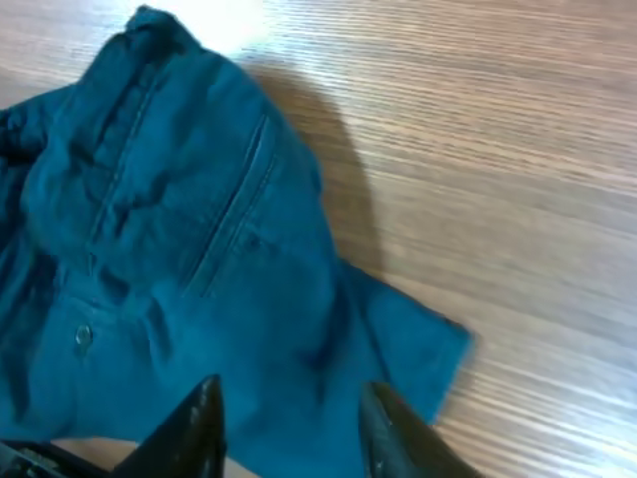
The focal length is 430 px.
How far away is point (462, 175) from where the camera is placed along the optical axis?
10.49 inches

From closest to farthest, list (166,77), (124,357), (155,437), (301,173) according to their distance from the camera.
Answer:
(155,437) < (166,77) < (301,173) < (124,357)

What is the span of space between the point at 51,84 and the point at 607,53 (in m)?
0.393

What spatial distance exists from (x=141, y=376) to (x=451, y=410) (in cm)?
21.0

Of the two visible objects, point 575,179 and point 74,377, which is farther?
point 74,377

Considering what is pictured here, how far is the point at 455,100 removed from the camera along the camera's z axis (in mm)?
259

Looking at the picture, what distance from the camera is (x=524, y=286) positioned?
0.879 feet

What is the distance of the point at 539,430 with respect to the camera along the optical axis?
282mm

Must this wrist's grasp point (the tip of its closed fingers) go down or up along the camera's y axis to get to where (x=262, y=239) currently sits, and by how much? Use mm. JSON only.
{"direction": "up", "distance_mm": 34}

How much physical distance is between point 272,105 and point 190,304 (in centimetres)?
11.8

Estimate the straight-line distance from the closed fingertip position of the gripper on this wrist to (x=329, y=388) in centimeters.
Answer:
18.3

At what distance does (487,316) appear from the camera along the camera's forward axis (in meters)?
0.278

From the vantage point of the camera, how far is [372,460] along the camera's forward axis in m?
0.084

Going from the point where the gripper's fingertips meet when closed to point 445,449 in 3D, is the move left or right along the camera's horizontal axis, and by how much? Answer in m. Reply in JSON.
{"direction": "right", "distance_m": 0.023}

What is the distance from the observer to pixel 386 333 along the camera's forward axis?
28.4cm

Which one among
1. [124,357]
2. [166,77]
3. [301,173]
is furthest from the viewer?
[124,357]

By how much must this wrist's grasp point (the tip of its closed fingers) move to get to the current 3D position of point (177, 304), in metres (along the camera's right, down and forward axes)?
(-0.075, 0.002, 0.143)

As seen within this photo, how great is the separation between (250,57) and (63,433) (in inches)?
11.85

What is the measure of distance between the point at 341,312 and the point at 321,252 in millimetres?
46

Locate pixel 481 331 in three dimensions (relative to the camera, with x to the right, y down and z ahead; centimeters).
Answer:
(10.4, 5.9, 28.0)

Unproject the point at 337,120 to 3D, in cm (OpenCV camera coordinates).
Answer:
(1.2, -7.8, 28.2)

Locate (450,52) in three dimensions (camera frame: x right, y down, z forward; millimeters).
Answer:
(78, -110, 255)

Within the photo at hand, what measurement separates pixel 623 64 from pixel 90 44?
1.172 ft

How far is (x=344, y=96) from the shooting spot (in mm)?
278

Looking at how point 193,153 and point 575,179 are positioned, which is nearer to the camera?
point 193,153

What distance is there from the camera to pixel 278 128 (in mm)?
230

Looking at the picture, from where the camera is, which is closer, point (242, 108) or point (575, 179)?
point (242, 108)
